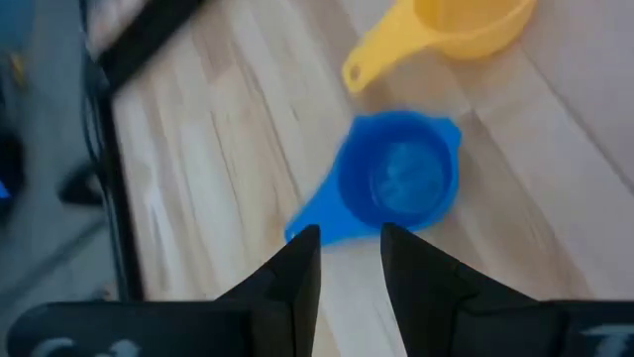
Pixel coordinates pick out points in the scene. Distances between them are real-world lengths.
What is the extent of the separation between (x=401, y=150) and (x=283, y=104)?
13.3 cm

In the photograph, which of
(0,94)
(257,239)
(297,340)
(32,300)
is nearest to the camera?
(297,340)

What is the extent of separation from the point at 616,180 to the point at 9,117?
160.96 inches

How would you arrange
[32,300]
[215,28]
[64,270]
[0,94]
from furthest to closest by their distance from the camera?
[0,94] → [32,300] → [64,270] → [215,28]

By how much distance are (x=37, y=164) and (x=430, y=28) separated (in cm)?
329.9

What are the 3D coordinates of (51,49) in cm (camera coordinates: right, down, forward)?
(-231.2, -113.9, 272.8)

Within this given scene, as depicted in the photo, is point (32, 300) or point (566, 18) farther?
point (32, 300)

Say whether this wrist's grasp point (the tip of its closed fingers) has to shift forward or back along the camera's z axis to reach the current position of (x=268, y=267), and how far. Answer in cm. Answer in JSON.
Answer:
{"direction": "back", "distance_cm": 3.7}

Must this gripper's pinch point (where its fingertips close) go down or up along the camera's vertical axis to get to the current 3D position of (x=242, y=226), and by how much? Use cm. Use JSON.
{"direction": "down", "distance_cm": 2.6}

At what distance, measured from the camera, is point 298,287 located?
0.06 m

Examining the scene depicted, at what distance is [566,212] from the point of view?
0.19m

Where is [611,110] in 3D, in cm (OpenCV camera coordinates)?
(17.4, -4.2, 18.9)

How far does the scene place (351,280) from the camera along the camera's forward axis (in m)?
0.26

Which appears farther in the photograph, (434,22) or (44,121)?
(44,121)

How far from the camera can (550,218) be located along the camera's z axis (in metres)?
0.20

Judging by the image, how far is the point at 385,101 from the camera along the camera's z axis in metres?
0.26

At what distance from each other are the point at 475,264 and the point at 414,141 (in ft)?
0.31

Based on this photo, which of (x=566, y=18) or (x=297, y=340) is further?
(x=566, y=18)

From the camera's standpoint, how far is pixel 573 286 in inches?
7.38

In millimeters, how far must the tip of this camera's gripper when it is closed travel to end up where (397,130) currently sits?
130

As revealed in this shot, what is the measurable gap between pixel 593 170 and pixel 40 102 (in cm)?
359.8

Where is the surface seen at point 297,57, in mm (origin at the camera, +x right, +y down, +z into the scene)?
(-22, -122, 315)

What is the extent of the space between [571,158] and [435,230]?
0.308 feet

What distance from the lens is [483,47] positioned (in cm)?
21.7

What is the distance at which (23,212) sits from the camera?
254.1 centimetres

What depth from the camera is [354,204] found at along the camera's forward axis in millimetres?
226

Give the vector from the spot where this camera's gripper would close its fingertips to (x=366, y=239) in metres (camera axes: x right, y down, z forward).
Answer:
(0.026, 0.027, 0.145)
